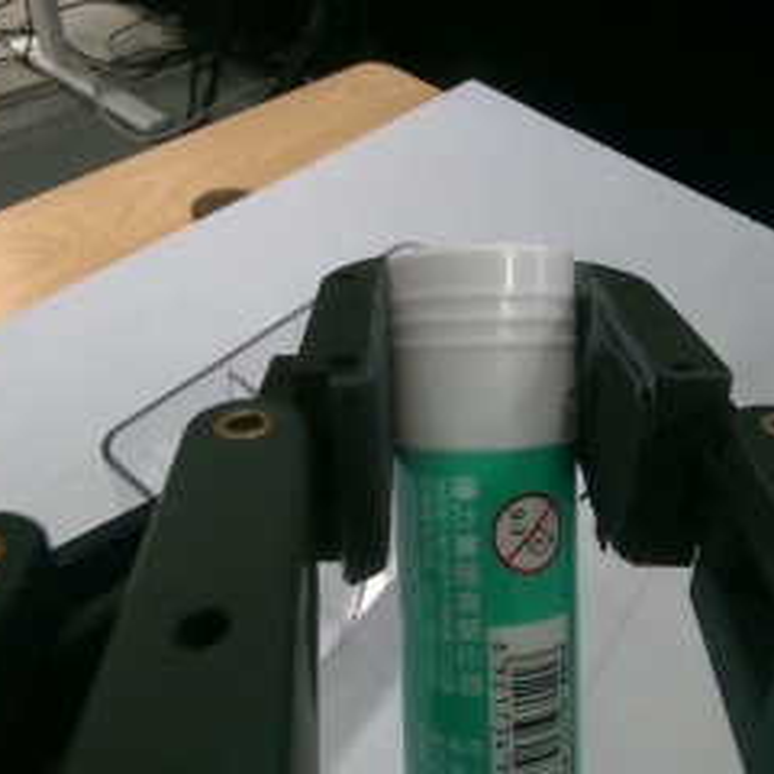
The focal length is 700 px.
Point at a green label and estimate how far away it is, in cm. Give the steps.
Pixel: (485, 501)
Edge pixels: (404, 609), (572, 609)
Span in pixels = 572 - 404 = 168 px
True span ≈ 2.0 cm
Depth = focal length × true span / span in pixels = 700 × 2.0 / 168 = 8.3 cm
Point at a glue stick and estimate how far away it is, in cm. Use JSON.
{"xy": [482, 298], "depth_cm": 8.0}
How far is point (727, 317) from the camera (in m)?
0.421
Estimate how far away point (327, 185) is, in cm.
43.6
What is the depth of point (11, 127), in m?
1.454
